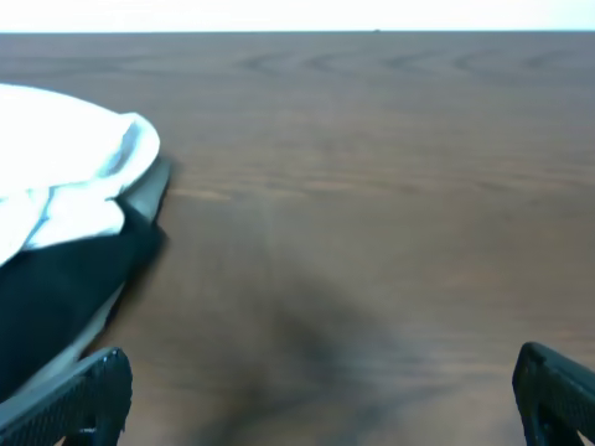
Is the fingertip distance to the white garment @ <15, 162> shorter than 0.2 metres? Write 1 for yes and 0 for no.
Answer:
0
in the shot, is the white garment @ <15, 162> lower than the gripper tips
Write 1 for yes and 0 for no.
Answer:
0
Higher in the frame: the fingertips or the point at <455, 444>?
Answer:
the fingertips
